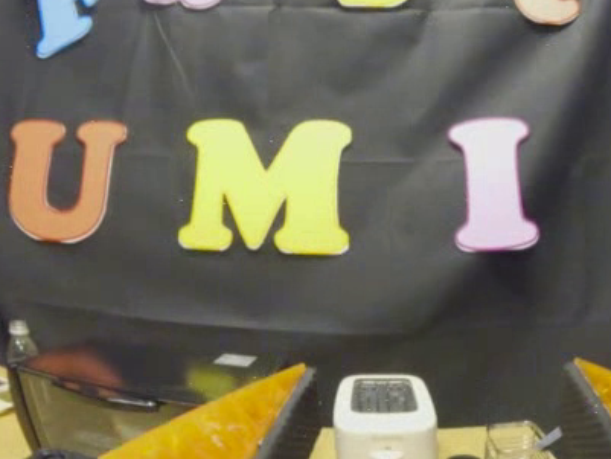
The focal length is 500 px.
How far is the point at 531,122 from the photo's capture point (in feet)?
2.99

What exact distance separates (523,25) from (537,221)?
0.51m

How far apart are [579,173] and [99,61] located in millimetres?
1148

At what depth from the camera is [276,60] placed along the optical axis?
39.85 inches

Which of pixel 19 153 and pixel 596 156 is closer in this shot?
pixel 596 156

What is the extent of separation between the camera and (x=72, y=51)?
1075 millimetres

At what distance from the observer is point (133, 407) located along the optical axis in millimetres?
555

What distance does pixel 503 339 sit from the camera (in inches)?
35.66

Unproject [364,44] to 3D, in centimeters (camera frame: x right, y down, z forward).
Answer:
(11.6, -45.0, 98.5)

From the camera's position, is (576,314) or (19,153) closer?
(576,314)

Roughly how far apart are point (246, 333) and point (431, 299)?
0.38 meters

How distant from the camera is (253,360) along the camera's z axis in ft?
2.40

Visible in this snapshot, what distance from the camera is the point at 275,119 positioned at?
100.8 centimetres

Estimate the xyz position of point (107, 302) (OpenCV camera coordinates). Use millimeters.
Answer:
(-444, 188, 1016)

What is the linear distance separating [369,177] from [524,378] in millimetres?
571

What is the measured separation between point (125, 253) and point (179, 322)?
200mm

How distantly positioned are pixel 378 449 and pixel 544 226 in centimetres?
62.2

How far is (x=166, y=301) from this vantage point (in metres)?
1.00

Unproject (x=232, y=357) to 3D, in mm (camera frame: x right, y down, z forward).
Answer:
(-121, 226, 744)

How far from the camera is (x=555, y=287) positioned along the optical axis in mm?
895
